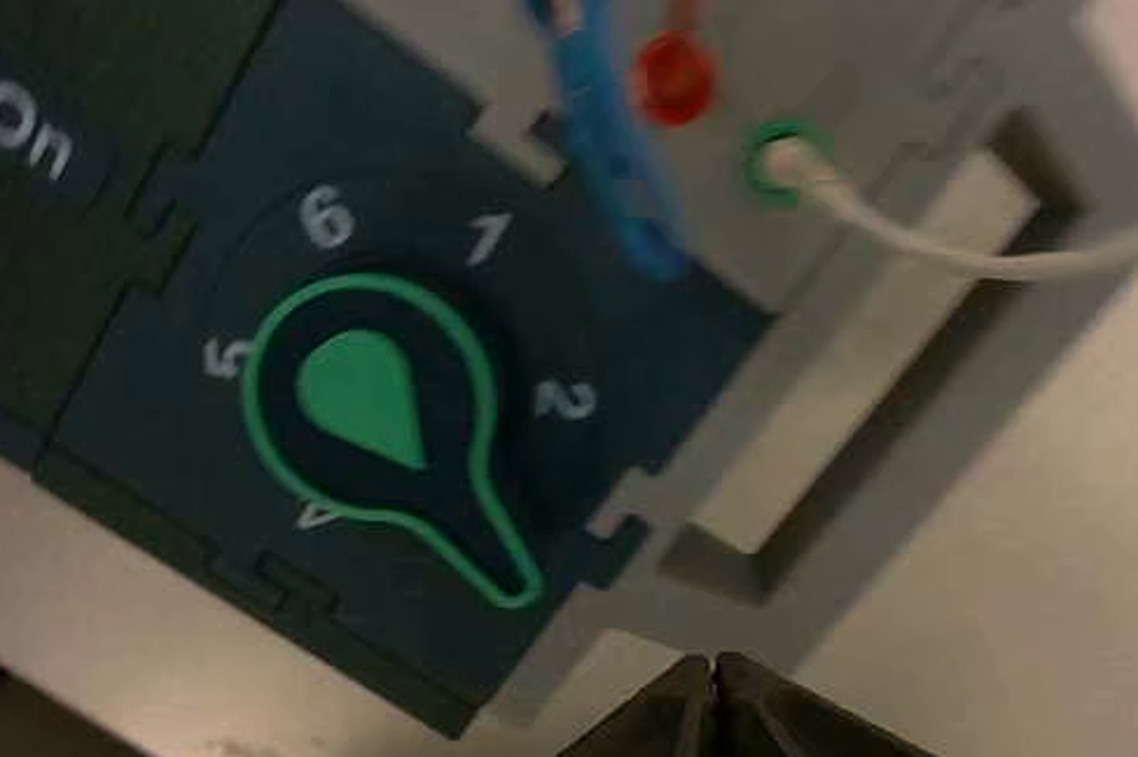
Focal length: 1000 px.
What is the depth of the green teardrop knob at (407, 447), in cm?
17.8
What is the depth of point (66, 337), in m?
0.185
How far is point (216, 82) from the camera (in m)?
0.170
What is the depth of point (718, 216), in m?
0.174
